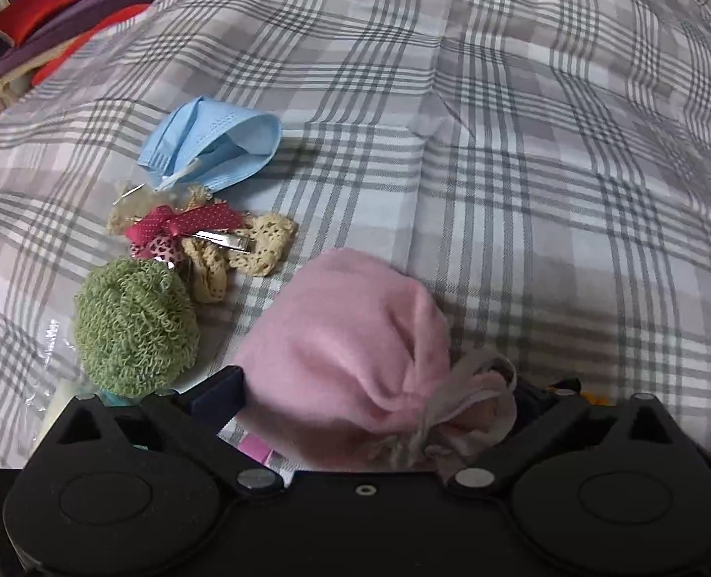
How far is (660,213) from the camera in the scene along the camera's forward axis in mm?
176

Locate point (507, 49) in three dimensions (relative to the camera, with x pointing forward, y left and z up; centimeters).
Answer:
(29.1, -15.0, 24.0)

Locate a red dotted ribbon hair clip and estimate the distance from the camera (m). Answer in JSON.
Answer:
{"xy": [191, 223], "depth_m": 0.170}

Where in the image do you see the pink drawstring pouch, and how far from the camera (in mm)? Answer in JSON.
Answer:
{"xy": [349, 352], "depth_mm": 119}

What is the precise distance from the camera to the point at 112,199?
0.209 metres

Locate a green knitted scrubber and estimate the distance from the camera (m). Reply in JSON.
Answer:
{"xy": [136, 327], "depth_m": 0.124}

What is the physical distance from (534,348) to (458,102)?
176 mm

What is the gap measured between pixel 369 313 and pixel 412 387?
0.096 feet

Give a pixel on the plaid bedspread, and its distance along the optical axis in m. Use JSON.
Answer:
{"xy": [538, 169], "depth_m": 0.192}

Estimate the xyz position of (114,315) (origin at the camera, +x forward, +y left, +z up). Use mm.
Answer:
(121, 93, -11)

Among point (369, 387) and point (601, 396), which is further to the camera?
point (601, 396)

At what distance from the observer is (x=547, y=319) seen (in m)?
0.153

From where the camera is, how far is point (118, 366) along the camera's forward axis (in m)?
0.123

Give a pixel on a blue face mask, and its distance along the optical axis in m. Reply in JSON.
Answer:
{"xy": [210, 144], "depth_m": 0.172}

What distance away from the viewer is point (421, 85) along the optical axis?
0.238 meters

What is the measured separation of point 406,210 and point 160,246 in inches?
4.99

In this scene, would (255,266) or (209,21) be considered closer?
(255,266)

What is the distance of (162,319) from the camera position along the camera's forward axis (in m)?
0.130

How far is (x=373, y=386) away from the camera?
4.49 inches

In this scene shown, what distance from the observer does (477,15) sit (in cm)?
28.0

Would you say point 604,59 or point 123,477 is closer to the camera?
point 123,477

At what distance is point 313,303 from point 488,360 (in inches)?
2.61
